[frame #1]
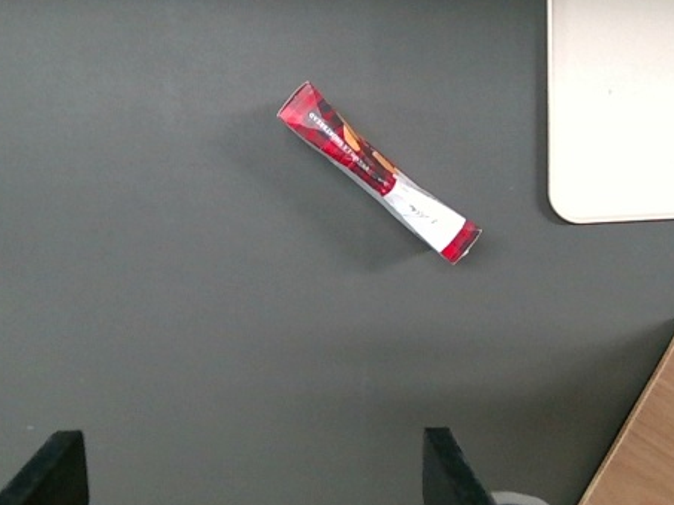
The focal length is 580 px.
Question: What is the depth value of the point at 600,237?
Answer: ~0.645 m

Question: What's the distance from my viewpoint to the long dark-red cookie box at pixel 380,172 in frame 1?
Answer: ~0.512 m

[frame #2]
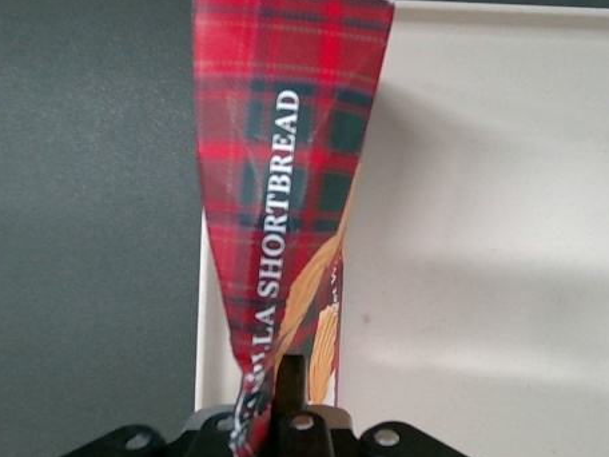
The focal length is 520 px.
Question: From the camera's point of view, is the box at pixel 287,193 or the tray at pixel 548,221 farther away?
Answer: the tray

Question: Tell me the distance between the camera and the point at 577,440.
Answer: ~0.219 m

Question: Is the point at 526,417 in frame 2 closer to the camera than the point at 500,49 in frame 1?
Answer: yep

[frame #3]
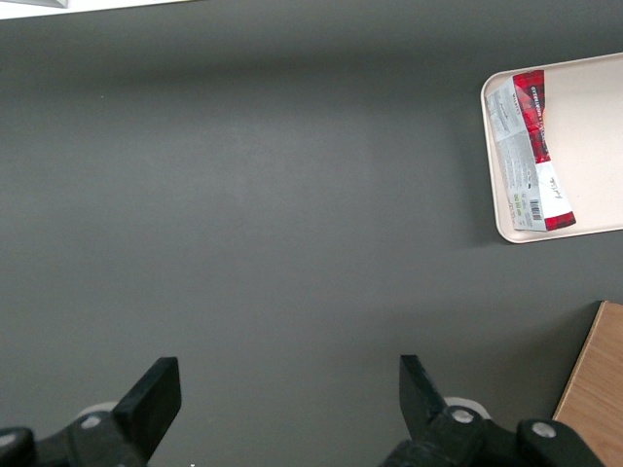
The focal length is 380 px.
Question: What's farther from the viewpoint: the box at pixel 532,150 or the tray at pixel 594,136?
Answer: the tray

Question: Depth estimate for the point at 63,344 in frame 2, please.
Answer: ~0.232 m

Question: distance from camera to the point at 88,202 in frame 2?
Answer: ~0.227 m

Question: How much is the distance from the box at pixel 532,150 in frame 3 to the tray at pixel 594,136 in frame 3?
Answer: ~0.170 m

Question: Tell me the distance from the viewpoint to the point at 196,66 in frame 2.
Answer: ~0.101 m

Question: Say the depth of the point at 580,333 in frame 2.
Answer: ~0.216 m

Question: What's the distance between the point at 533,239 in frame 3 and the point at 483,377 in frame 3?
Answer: ~0.237 m

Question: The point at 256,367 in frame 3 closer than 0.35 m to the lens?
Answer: nope

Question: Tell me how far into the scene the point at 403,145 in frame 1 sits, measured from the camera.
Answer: ~0.622 m

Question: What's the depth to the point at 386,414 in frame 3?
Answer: ~0.629 m

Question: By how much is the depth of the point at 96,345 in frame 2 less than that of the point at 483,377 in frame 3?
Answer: 0.384 m

